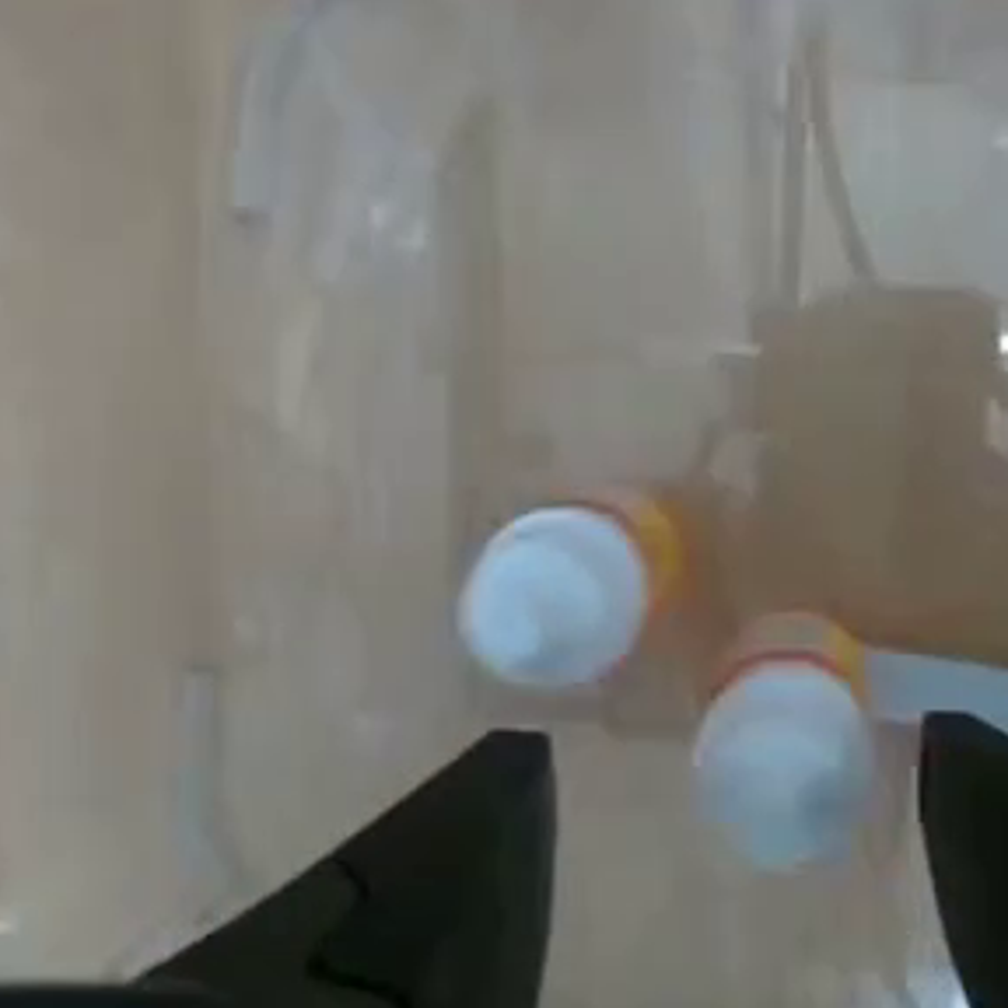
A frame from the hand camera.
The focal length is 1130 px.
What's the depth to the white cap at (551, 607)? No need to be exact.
Roughly 5 inches
